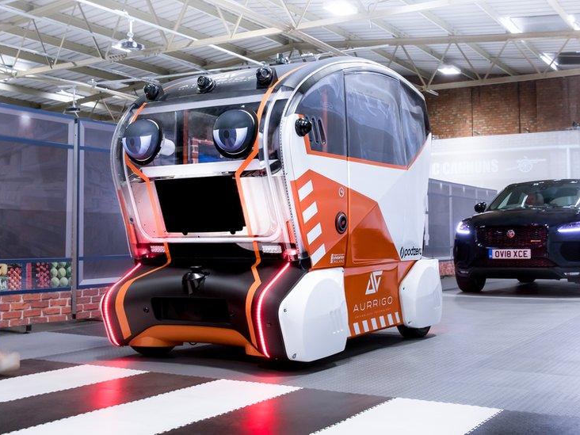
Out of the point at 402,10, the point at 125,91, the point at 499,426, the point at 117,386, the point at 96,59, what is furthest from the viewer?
the point at 125,91

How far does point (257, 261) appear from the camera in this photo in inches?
190

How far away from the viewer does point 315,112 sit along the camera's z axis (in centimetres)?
479

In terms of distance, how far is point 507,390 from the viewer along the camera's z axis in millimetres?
4095

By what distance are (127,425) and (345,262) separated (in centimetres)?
219

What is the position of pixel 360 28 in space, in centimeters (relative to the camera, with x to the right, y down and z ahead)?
(185, -493, 1954)

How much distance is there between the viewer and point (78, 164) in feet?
24.7

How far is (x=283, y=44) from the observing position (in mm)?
21440

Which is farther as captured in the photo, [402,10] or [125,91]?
[125,91]

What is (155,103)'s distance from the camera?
17.2ft

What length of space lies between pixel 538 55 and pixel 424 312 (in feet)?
55.7

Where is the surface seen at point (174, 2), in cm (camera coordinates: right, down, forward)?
(-261, -487, 1689)

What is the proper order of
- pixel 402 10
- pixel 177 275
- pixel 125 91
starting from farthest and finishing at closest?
pixel 125 91 > pixel 402 10 > pixel 177 275

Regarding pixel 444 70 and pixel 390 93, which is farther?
pixel 444 70

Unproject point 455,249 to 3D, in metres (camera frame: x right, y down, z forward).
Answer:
(2.26, 0.43, 10.32)

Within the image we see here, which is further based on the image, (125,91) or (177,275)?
(125,91)

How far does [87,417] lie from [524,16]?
630 inches

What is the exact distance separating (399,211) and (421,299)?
75cm

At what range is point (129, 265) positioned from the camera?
8.07 metres

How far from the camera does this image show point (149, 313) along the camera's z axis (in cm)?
501

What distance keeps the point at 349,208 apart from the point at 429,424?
2.01m

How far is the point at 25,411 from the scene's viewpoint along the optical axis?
11.6 feet

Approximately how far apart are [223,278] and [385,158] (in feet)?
5.35
